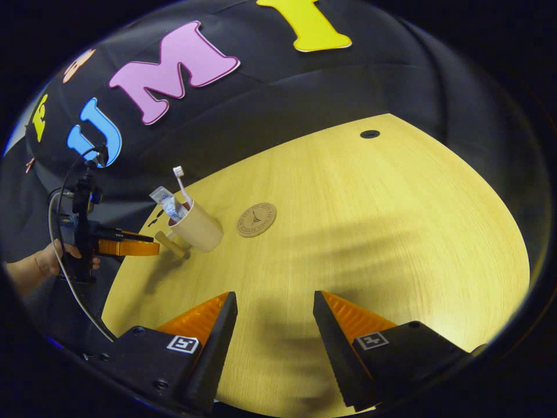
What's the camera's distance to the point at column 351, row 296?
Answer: 184 millimeters
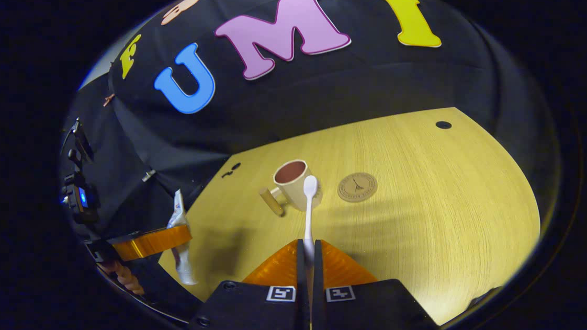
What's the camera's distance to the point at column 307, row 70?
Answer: 454 millimeters
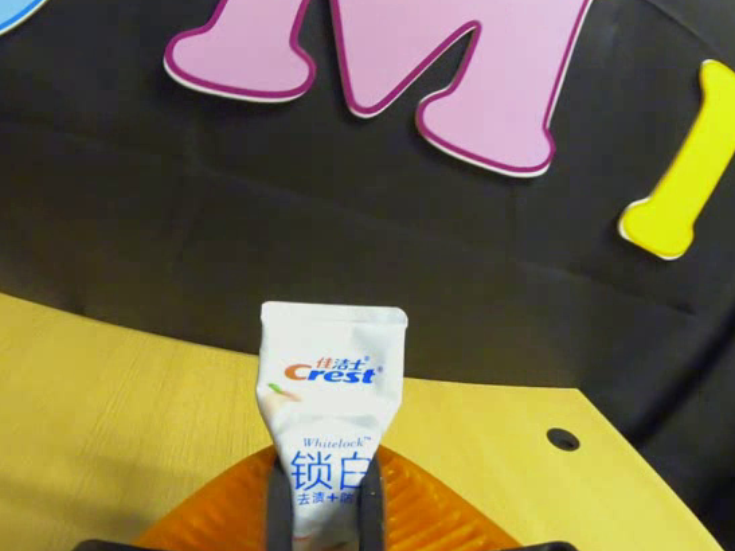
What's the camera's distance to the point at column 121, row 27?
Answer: 255 millimeters
